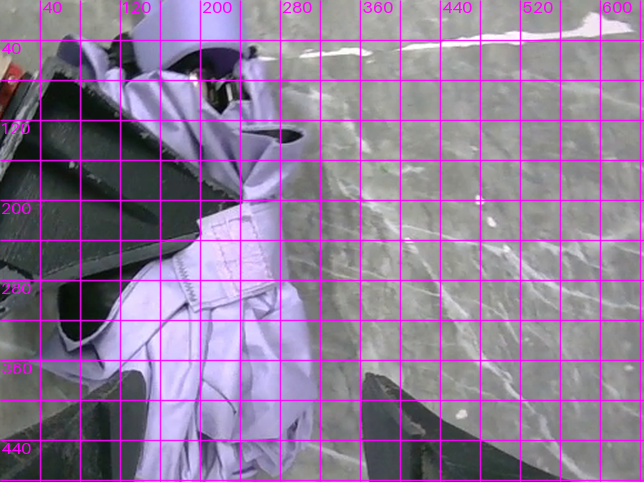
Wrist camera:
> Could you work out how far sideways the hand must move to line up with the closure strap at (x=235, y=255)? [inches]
Left 0.3 inches.
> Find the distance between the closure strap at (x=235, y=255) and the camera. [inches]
7.7 inches.
